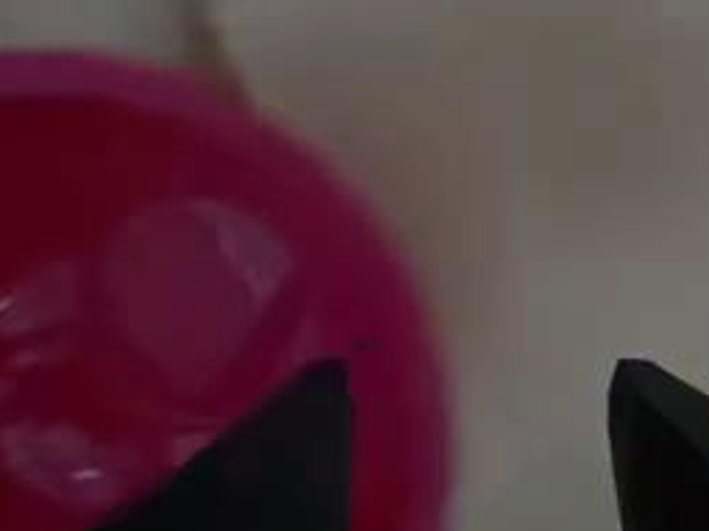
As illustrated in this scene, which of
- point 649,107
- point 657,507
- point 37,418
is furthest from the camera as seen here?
point 37,418

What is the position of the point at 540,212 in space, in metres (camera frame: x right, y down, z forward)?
(0.035, -0.010, 0.166)

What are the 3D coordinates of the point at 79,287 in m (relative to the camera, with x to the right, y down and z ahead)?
(-0.052, 0.004, 0.173)

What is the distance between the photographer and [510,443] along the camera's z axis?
0.603ft

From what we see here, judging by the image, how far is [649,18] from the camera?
5.92 inches

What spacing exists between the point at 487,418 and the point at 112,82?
9.8 cm

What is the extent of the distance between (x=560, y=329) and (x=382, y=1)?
7.0 centimetres

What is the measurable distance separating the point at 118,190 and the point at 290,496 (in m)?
0.106

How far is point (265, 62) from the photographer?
17.1 cm

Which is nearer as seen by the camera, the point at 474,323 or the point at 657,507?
the point at 657,507

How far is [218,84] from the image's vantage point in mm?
175

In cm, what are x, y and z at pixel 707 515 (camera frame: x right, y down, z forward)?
(3.0, 2.1, 7.7)

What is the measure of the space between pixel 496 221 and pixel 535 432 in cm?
4.5

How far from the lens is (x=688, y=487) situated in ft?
0.263

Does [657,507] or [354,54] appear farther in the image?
[354,54]

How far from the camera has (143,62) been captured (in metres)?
0.180

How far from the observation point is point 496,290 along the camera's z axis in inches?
6.84

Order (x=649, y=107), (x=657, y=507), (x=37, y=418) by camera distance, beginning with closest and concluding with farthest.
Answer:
(x=657, y=507), (x=649, y=107), (x=37, y=418)

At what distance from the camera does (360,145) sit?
171 millimetres

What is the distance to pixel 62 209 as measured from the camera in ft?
0.542

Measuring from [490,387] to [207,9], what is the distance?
0.302 ft

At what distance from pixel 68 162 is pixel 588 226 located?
94 millimetres
